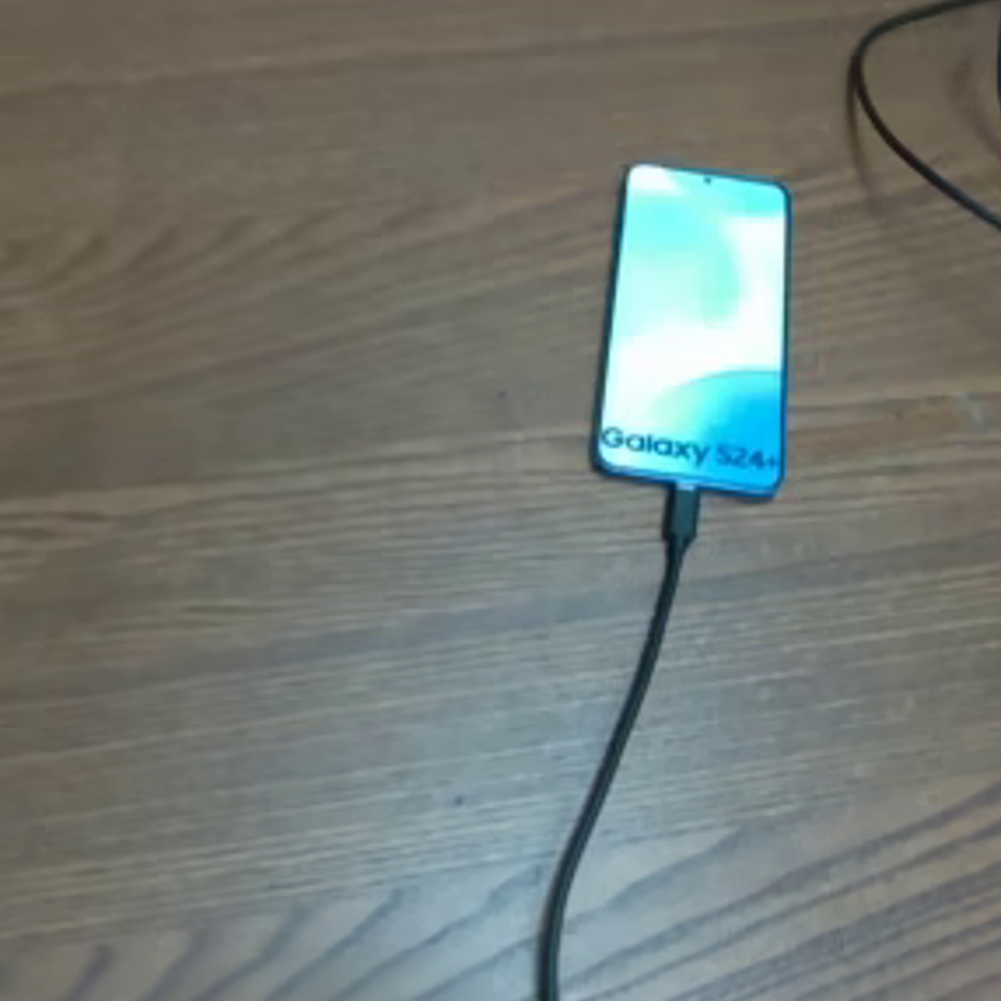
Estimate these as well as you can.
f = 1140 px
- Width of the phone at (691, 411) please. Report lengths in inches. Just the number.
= 3
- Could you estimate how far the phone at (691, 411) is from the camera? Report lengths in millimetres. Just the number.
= 457
